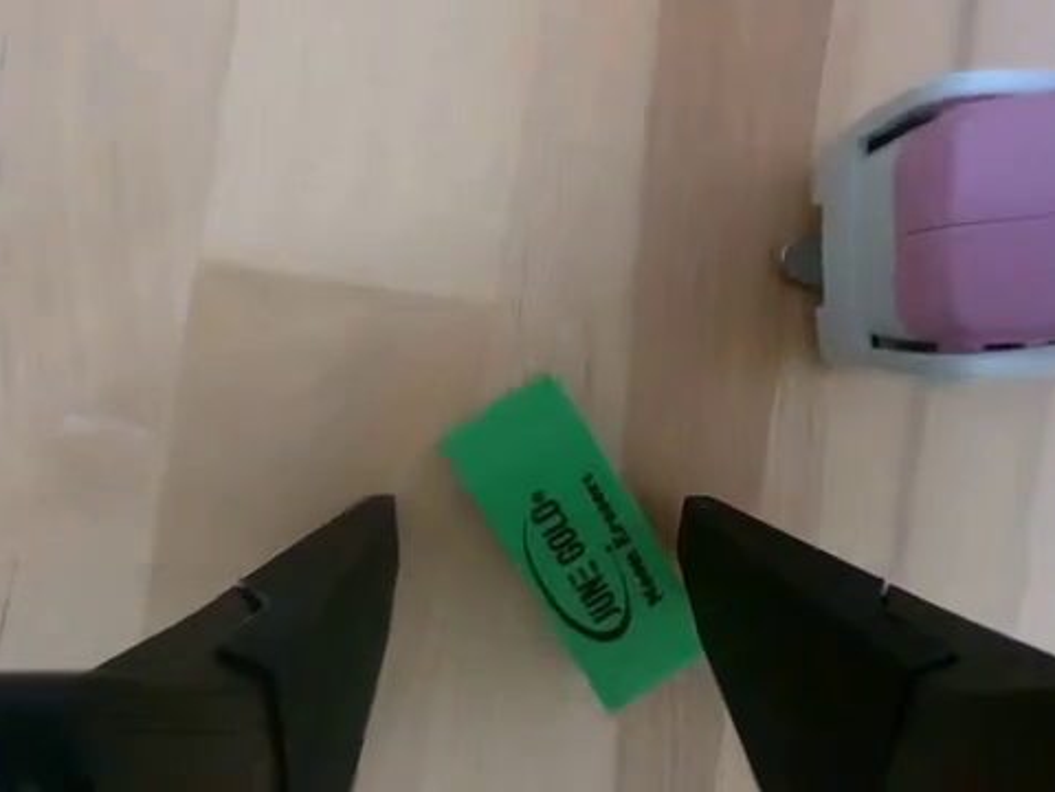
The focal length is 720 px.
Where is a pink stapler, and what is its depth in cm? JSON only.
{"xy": [1036, 210], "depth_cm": 6.9}
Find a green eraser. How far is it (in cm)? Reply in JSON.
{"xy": [579, 540], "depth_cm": 10.3}
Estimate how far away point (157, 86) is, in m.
0.107
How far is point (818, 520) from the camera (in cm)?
11.3
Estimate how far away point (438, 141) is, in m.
0.109
